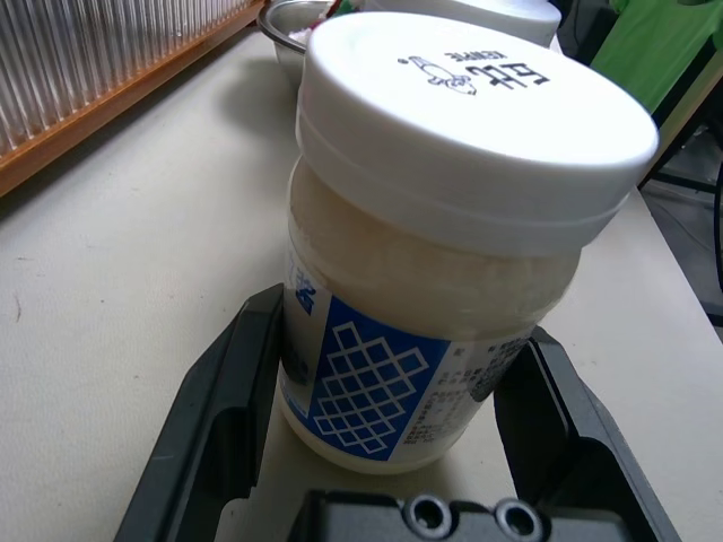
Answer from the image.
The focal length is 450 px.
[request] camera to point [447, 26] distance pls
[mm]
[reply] 86 mm
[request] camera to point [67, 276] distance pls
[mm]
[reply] 142 mm
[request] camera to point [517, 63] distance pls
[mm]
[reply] 78 mm
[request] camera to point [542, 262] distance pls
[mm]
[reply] 65 mm
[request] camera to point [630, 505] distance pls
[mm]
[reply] 63 mm
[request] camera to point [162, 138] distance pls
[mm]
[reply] 216 mm
